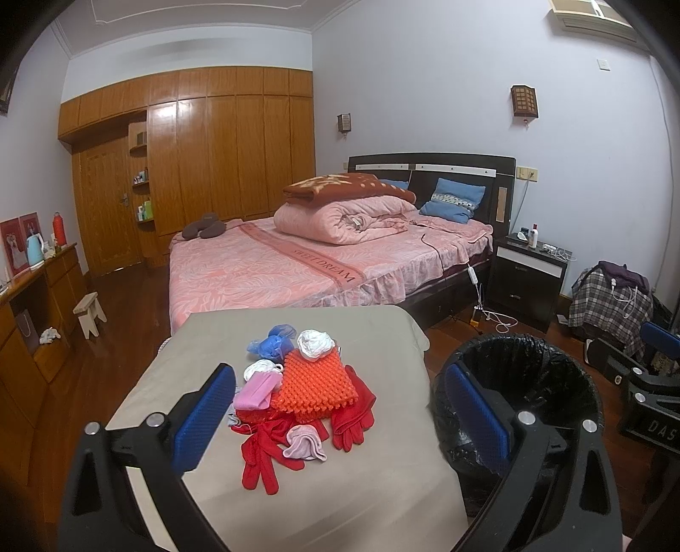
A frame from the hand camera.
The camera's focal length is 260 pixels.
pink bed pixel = (298,263)
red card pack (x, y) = Not in the image.
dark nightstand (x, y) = (527,276)
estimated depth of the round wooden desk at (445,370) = Not visible.
